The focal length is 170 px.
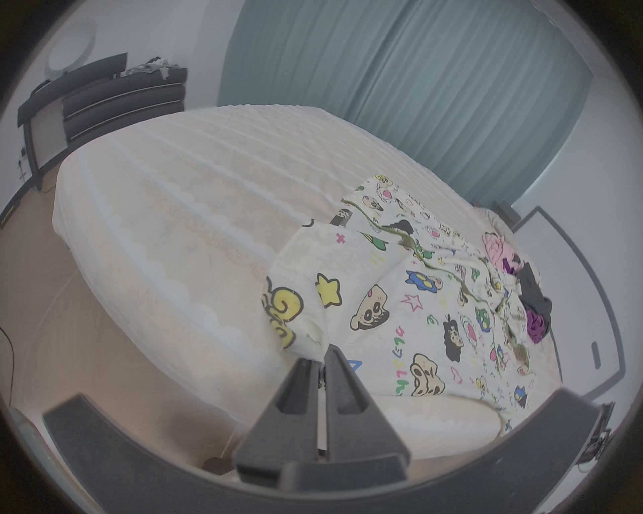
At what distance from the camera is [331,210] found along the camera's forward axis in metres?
0.243

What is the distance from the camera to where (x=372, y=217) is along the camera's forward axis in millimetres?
254

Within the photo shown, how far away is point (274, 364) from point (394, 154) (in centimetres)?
102.4

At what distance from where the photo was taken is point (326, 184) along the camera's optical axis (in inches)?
11.32

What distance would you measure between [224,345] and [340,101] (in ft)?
5.815

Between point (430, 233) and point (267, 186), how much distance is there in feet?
1.020

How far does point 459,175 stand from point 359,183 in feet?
5.171

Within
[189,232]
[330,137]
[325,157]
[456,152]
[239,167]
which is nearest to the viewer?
[189,232]

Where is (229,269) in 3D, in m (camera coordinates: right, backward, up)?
(-0.077, -0.136, -0.010)

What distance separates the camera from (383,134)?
1.256m

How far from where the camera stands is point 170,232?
132 millimetres

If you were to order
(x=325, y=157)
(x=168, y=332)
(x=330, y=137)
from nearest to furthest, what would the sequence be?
(x=168, y=332) → (x=325, y=157) → (x=330, y=137)

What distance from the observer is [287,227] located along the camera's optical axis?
19.1cm

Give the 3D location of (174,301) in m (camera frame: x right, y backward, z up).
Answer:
(-0.110, -0.105, -0.033)

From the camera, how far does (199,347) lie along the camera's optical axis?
9.9 centimetres

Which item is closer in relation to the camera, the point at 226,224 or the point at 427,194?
the point at 226,224

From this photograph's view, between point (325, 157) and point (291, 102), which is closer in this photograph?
point (325, 157)

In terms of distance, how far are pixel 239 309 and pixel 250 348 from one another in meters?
0.030

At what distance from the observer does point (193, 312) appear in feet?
0.351

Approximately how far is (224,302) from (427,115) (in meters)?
1.751

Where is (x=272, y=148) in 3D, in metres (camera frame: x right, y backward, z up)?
(-0.098, -0.314, 0.221)

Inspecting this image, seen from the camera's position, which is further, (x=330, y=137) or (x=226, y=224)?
(x=330, y=137)

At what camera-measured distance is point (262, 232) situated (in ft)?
0.567
